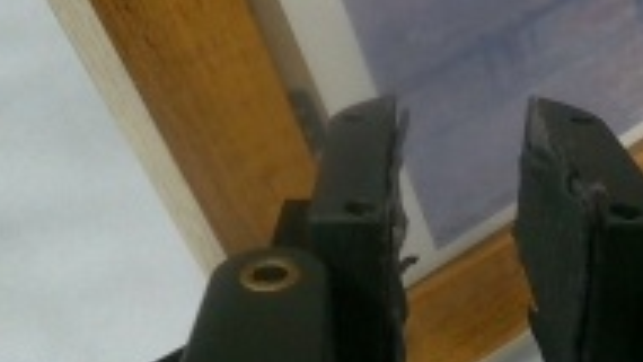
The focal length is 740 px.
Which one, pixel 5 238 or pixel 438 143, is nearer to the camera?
pixel 438 143

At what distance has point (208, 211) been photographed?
0.102 m

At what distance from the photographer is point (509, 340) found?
18.0 centimetres

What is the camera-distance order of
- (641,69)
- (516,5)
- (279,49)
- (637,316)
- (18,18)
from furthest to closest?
(18,18) → (641,69) → (516,5) → (279,49) → (637,316)

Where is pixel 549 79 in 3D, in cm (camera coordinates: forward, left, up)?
(15.5, -5.0, 2.2)

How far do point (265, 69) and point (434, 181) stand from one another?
0.207 feet

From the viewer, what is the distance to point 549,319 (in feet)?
0.290

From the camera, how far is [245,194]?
10.3cm

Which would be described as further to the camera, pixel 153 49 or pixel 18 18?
pixel 18 18

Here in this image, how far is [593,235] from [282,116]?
45 millimetres

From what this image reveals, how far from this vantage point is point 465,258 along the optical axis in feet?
0.545

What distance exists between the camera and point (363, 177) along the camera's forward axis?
82 mm

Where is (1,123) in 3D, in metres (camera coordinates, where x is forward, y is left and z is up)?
(0.256, 0.107, 0.020)

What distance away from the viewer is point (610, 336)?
3.04 inches

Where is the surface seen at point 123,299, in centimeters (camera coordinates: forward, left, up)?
(21.4, 5.5, -3.3)

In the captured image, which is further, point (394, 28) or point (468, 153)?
point (468, 153)

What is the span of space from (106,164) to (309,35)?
6.04 inches

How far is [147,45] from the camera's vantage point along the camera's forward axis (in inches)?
3.50

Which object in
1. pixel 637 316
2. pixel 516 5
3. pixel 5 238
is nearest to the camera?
pixel 637 316

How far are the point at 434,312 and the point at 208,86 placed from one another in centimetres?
9.4

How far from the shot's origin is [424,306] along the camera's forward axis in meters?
0.167

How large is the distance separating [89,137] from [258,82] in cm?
16.5
